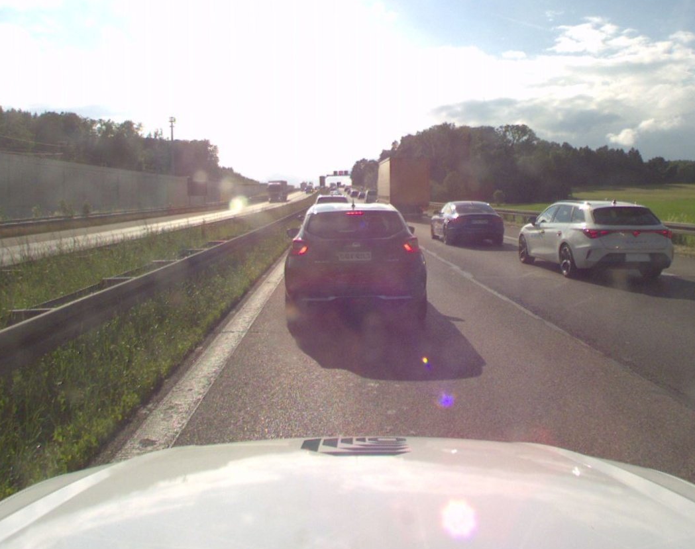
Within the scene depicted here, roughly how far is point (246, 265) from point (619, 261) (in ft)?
22.8

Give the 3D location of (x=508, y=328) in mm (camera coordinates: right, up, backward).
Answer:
(1831, -588, -7462)

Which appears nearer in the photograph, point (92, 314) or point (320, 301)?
point (92, 314)

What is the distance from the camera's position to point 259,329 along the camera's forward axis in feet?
25.6

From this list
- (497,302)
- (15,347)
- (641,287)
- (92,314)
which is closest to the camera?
(15,347)

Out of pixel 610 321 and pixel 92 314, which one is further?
pixel 610 321

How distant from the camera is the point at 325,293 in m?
7.73

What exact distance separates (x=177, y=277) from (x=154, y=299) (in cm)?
88

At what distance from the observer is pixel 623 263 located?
1114 centimetres

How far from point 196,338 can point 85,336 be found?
154 centimetres

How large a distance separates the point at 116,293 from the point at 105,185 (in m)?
67.9

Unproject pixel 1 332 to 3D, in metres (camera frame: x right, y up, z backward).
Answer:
(-2.15, -0.34, -4.06)

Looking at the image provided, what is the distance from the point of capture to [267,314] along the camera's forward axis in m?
8.66

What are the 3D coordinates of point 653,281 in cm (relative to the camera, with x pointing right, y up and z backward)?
(529, -9, -1125)

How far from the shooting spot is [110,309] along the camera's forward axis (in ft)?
19.8

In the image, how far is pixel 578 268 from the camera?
1185 centimetres

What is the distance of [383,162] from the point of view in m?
40.7

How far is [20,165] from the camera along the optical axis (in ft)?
165

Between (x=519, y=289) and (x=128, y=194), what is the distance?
72.9 m

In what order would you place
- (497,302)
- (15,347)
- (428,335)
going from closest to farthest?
(15,347)
(428,335)
(497,302)

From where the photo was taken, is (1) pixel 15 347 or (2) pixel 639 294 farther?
(2) pixel 639 294

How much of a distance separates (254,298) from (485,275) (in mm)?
4644

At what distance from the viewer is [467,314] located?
8365mm
